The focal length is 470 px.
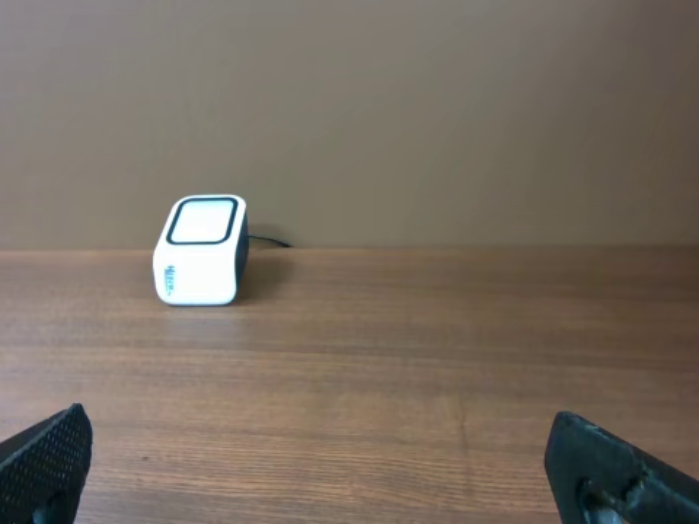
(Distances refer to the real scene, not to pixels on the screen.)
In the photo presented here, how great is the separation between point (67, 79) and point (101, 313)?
298 millimetres

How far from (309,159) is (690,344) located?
436mm

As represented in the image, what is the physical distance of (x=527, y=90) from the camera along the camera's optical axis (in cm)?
55.4

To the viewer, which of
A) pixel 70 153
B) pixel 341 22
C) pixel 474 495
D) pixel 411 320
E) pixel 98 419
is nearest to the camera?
pixel 474 495

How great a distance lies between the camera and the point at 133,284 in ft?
1.813

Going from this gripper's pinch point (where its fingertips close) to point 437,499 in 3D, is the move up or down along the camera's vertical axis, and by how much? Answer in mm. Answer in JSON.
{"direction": "down", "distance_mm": 111}

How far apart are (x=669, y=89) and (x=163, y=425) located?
62.5cm

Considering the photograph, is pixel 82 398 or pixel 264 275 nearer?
pixel 82 398

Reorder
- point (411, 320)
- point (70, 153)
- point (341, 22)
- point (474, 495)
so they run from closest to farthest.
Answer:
point (474, 495), point (411, 320), point (341, 22), point (70, 153)

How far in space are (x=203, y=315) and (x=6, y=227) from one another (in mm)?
389

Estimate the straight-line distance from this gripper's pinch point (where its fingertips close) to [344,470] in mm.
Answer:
240

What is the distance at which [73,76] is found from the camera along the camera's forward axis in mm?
555

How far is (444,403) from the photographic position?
368 millimetres

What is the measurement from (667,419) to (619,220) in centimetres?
33.4

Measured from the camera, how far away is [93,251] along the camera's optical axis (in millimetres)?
645

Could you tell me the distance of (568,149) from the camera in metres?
0.582

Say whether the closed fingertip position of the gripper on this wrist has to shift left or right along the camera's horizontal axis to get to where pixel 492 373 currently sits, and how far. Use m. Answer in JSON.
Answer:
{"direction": "right", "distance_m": 0.125}

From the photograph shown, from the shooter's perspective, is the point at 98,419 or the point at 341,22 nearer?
the point at 98,419

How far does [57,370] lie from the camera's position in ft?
1.335

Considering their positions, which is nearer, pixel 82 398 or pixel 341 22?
pixel 82 398

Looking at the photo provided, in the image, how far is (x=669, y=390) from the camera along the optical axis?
380 mm

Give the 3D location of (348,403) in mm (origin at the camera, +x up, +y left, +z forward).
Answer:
(-111, 1, 369)

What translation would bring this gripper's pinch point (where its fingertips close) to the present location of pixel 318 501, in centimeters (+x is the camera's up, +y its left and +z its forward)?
(-11.3, 1.3, 19.5)

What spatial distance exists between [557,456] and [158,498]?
278 mm

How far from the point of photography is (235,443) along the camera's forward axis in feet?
1.089

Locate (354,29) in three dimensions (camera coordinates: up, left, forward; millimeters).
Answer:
(260, -5, 528)

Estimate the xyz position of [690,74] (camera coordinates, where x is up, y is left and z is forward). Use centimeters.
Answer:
(20.8, -37.7, 54.4)
